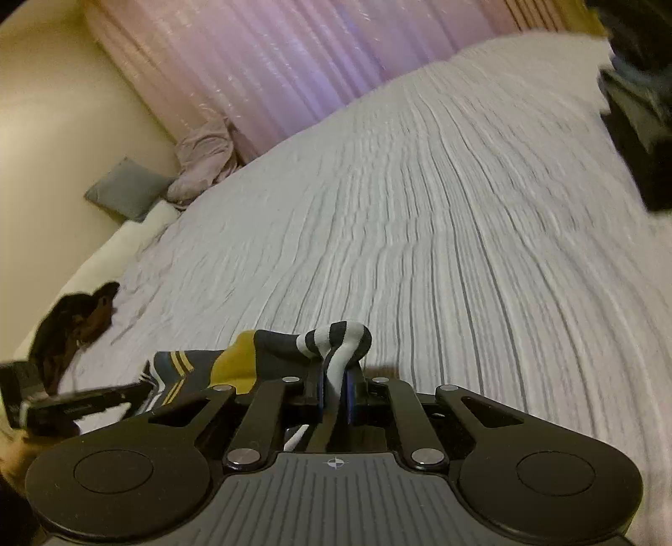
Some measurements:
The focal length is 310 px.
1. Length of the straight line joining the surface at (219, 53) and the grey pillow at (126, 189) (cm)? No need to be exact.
About 101 cm.
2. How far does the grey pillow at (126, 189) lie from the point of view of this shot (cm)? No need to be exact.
About 150 cm.
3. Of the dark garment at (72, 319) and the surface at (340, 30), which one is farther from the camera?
The surface at (340, 30).
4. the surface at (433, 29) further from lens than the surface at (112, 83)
No.
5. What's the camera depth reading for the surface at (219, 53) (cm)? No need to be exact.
About 143 cm.
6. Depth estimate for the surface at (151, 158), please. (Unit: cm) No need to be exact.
About 183 cm.
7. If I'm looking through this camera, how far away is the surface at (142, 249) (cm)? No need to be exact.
About 139 cm.
